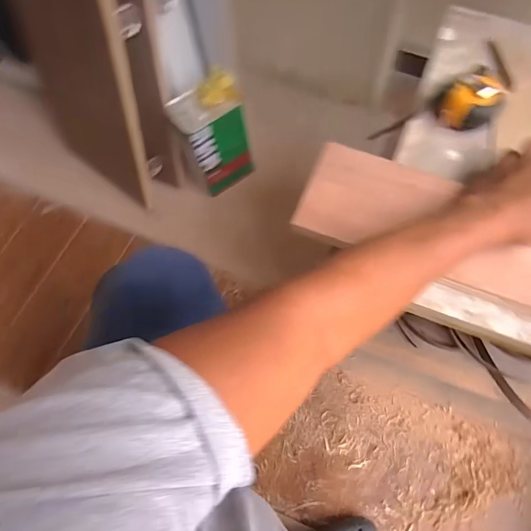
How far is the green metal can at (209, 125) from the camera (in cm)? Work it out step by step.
Opposite edges: (200, 82), (237, 182)
Real size across the line of sight ≈ 26.7 cm
Apparent size = √((237 - 200)² + (182 - 82)²) = 107 px
Focal length ≈ 370 px
Depth = focal length · real size / apparent size = 370 · 26.7 / 107 = 92.3 cm
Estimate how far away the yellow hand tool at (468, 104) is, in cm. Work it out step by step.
Opposite edges: (436, 120), (499, 80)
Real size across the line of sight ≈ 9.6 cm
Apparent size = √((499 - 436)² + (120 - 80)²) = 75 px
Depth = focal length · real size / apparent size = 370 · 9.6 / 75 = 47.4 cm
